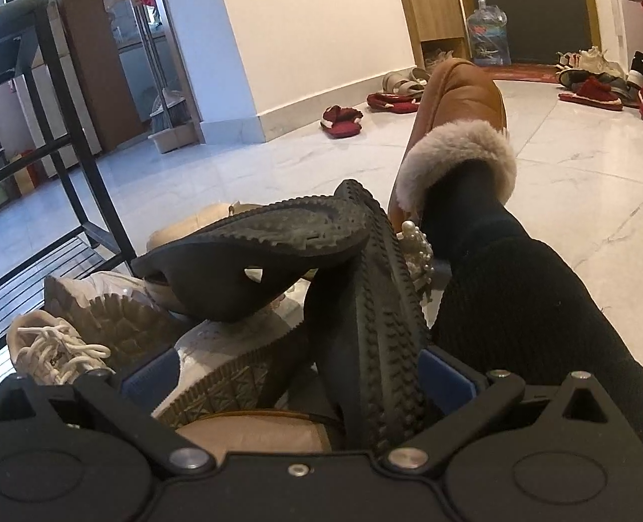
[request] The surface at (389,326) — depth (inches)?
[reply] I'd say 8.9 inches.
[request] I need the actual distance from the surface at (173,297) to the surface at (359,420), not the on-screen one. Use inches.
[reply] About 8.9 inches.
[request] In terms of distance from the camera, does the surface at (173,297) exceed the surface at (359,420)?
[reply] Yes
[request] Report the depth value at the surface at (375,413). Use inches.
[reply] Approximately 6.6 inches.
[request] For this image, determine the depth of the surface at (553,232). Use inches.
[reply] Estimated at 16.5 inches.
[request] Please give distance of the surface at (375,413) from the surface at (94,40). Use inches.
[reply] Around 114.3 inches.
